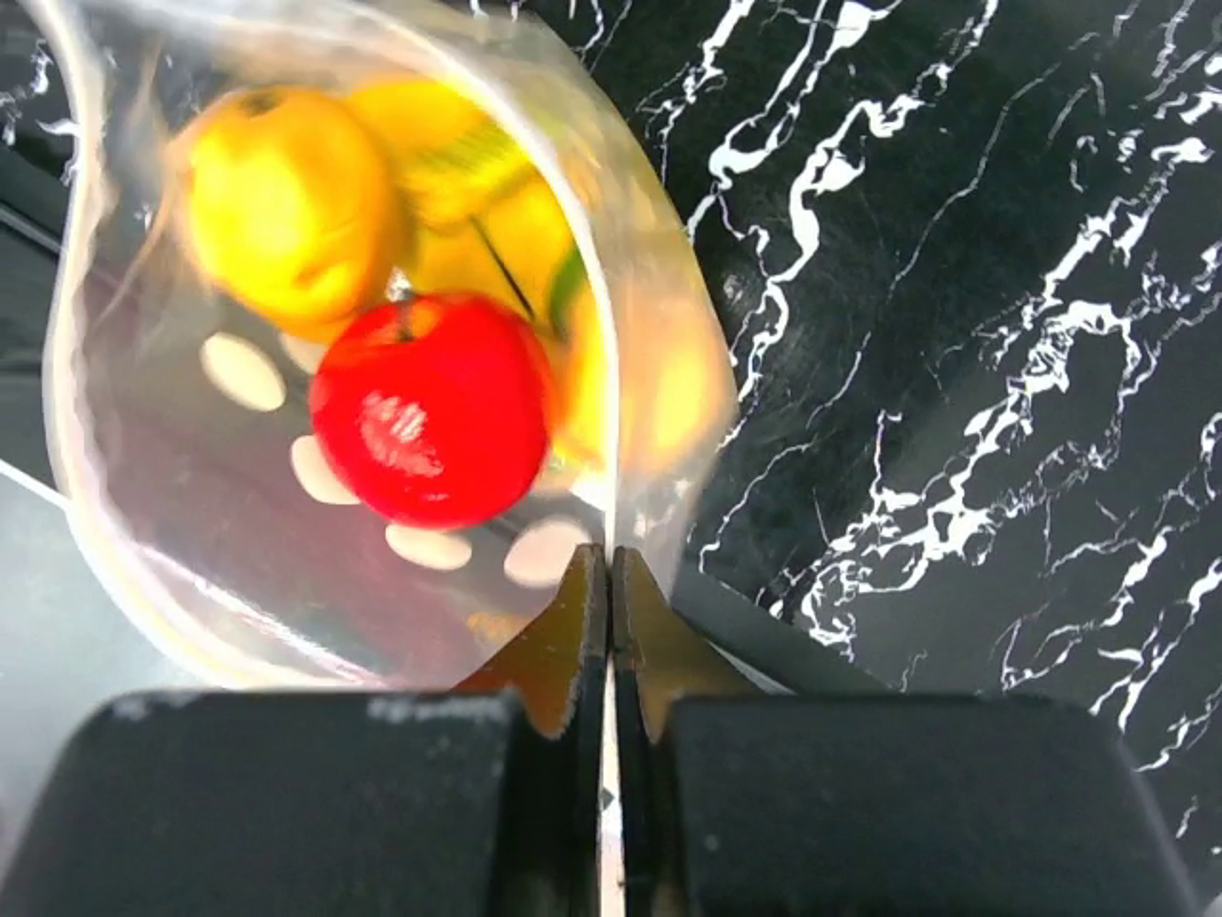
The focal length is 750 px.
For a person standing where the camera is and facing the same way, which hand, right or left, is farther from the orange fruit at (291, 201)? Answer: right
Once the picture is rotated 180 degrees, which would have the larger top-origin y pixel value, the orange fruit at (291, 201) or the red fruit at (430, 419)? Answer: the orange fruit
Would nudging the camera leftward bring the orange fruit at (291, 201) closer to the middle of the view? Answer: yes
